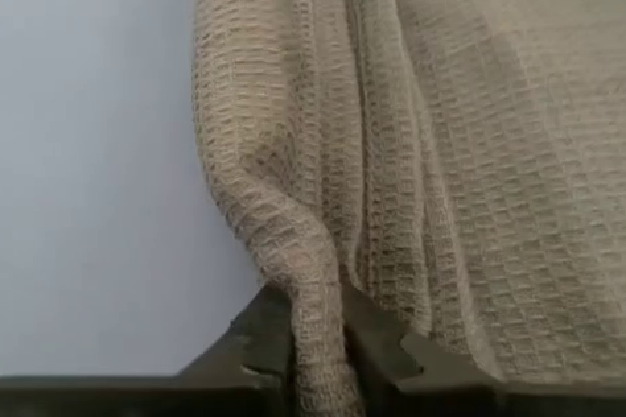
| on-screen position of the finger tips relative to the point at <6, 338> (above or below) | above |
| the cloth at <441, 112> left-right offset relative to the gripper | 4.4 centimeters to the right |
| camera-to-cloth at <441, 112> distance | 13.4 centimeters |
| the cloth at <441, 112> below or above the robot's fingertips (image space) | above |
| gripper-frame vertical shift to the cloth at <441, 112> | 3.8 centimeters up |
